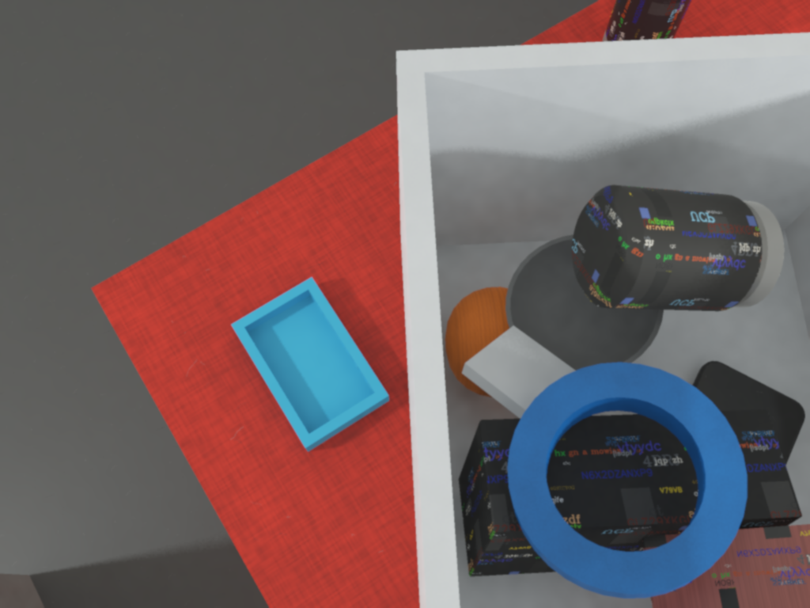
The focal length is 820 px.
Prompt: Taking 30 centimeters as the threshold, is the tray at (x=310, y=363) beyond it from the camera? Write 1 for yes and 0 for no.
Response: 1

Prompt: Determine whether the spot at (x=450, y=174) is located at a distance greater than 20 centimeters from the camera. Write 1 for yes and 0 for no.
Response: 1

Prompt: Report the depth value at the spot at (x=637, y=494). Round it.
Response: 44 centimeters

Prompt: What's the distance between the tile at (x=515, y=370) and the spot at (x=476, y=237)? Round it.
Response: 16 centimeters

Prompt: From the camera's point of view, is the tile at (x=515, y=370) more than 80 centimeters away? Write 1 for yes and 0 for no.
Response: 0

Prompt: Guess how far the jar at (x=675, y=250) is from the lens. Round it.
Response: 42 centimeters

